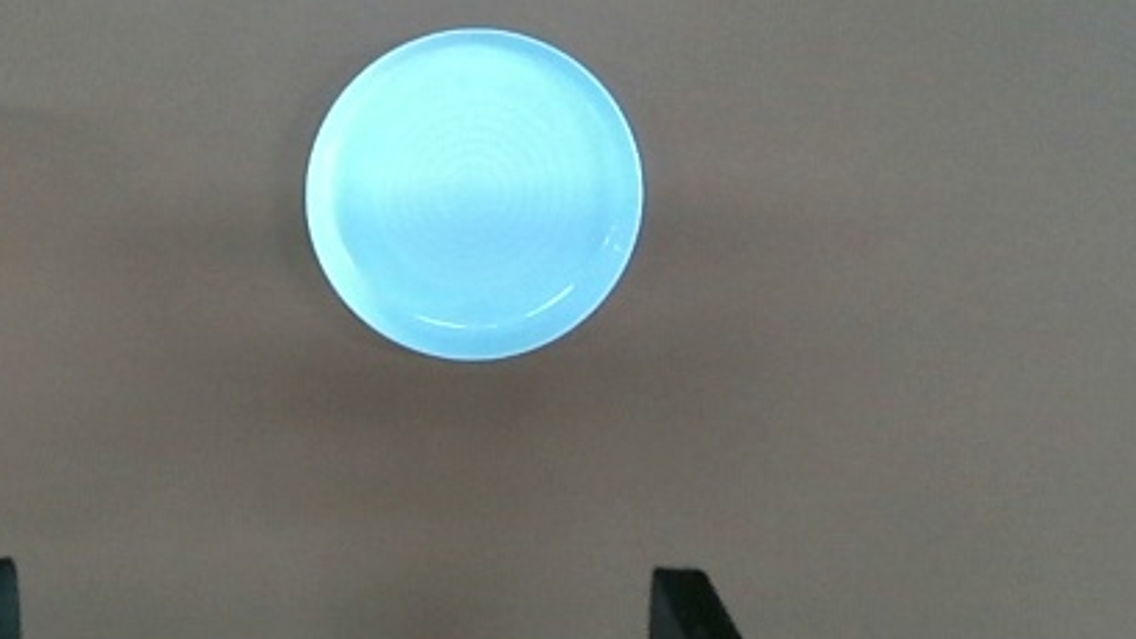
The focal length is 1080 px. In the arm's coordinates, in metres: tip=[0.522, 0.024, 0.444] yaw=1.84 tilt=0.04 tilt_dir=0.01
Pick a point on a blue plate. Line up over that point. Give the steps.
Blue plate: at (473, 190)
Spot straight below the gripper: (396, 188)
Error right in the picture ≈ 0.043 m
Error up in the picture ≈ -0.002 m
Picture right, in the arm's axes = (cos(yaw), sin(yaw)) = (cos(1.84), sin(1.84)) = (-0.266, 0.964)
Picture up, in the arm's axes = (-sin(yaw), cos(yaw)) = (-0.964, -0.266)
Move = error right × picture right + error up × picture up = 0.043 × (-0.266, 0.964) + (-0.002) × (-0.964, -0.266) = (-0.010, 0.042) m
Goal = tip + move = (0.522, 0.024) + (-0.010, 0.042) = (0.512, 0.066) m
Distance to move = √((-0.010)² + 0.042²) = 0.043 m
Lined up already (within 0.02 m)? 0.043 ≥ 0.02, so no
